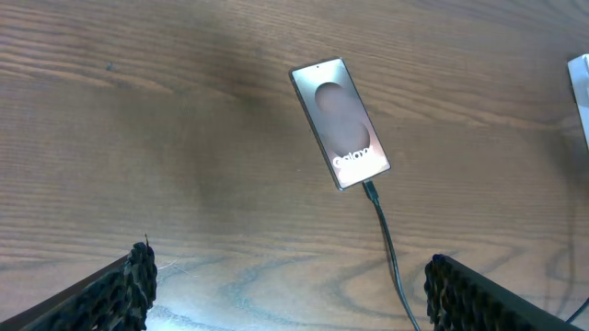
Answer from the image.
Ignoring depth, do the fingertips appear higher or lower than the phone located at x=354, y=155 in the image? lower
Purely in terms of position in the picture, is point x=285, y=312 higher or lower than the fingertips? lower
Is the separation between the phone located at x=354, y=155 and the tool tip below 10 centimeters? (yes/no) no
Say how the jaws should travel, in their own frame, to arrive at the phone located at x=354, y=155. right 7.1 centimeters / down 8.0 centimeters / forward 26.8 centimeters
